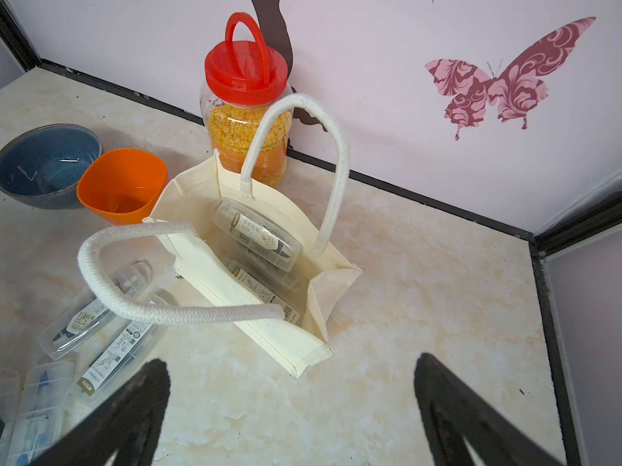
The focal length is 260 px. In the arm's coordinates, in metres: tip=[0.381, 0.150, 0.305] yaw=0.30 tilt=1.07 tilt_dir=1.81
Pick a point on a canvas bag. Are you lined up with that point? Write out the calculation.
Canvas bag: at (201, 246)
Where the gripper would land if lowered vertically: (267, 404)
Gap right in the image ≈ -0.079 m
Gap up in the image ≈ 0.119 m
Image right, in the arm's axes = (cos(yaw), sin(yaw)) = (cos(0.30), sin(0.30)) = (0.955, 0.296)
Image up, in the arm's axes = (-sin(yaw), cos(yaw)) = (-0.296, 0.955)
Move = gap right × image right + gap up × image up = -0.079 × (0.955, 0.296) + 0.119 × (-0.296, 0.955) = (-0.111, 0.090) m
Goal = tip + move = (0.381, 0.150) + (-0.111, 0.090) = (0.270, 0.240) m
Length of the move = √((-0.111)² + 0.090²) = 0.143 m
Lined up (within 0.02 m)? 0.143 ≥ 0.02, so no
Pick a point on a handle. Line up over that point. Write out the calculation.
Handle: at (299, 101)
Where the gripper would land if lowered vertically: (267, 404)
Gap right in the image ≈ 0.005 m
Gap up in the image ≈ 0.188 m
Image right, in the arm's axes = (cos(yaw), sin(yaw)) = (cos(0.30), sin(0.30)) = (0.955, 0.296)
Image up, in the arm's axes = (-sin(yaw), cos(yaw)) = (-0.296, 0.955)
Move = gap right × image right + gap up × image up = 0.005 × (0.955, 0.296) + 0.188 × (-0.296, 0.955) = (-0.051, 0.181) m
Goal = tip + move = (0.381, 0.150) + (-0.051, 0.181) = (0.330, 0.331) m
Length of the move = √((-0.051)² + 0.181²) = 0.188 m
Lined up already (within 0.02 m)? 0.188 ≥ 0.02, so no
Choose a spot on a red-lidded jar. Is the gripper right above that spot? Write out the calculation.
Red-lidded jar: at (245, 66)
Where the gripper would land if lowered vertically: (267, 404)
Gap right in the image ≈ -0.058 m
Gap up in the image ≈ 0.331 m
Image right, in the arm's axes = (cos(yaw), sin(yaw)) = (cos(0.30), sin(0.30)) = (0.955, 0.296)
Image up, in the arm's axes = (-sin(yaw), cos(yaw)) = (-0.296, 0.955)
Move = gap right × image right + gap up × image up = -0.058 × (0.955, 0.296) + 0.331 × (-0.296, 0.955) = (-0.153, 0.299) m
Goal = tip + move = (0.381, 0.150) + (-0.153, 0.299) = (0.228, 0.449) m
Length of the move = √((-0.153)² + 0.299²) = 0.336 m
Lined up (within 0.02 m)? 0.336 ≥ 0.02, so no
